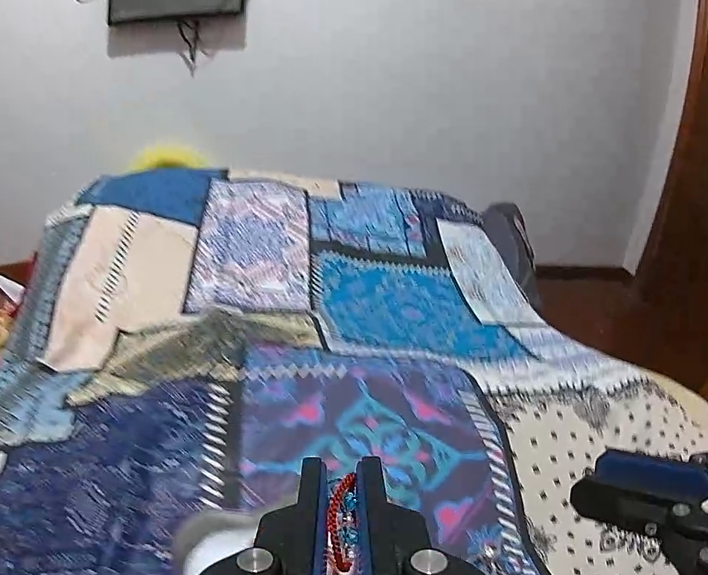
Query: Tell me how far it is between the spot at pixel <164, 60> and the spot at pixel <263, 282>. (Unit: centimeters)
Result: 98.7 centimeters.
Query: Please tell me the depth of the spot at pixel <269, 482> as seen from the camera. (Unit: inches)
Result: 10.6 inches.
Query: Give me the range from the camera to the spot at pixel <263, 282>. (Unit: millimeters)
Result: 610 millimeters.
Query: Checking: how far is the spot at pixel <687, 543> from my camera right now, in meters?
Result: 0.091 meters.
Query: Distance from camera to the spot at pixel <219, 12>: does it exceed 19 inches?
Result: Yes.
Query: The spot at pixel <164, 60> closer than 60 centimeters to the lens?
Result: No.
